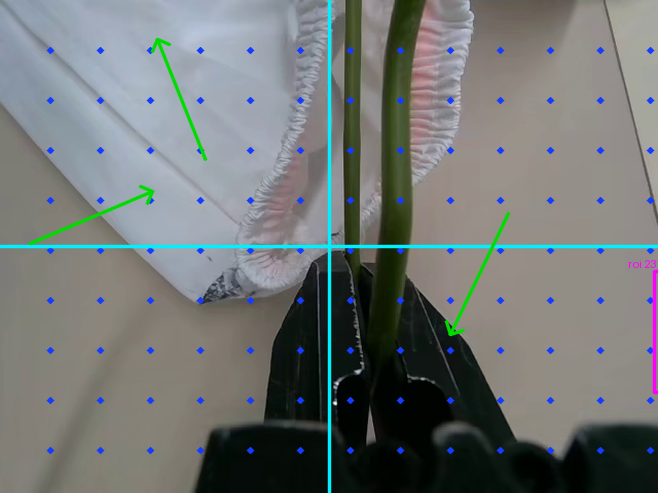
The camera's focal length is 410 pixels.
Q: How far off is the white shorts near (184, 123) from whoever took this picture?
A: 18.7 cm
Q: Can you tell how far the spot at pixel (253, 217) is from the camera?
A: 11.5 cm
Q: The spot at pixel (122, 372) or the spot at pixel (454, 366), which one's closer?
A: the spot at pixel (454, 366)
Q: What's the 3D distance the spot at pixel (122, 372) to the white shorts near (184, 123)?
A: 11.2 cm
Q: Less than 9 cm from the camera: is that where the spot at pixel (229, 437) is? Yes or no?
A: yes
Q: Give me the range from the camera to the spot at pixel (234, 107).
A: 19.3 cm
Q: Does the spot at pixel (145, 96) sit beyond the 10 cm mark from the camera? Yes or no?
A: yes
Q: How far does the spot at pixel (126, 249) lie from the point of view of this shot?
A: 17.3 cm
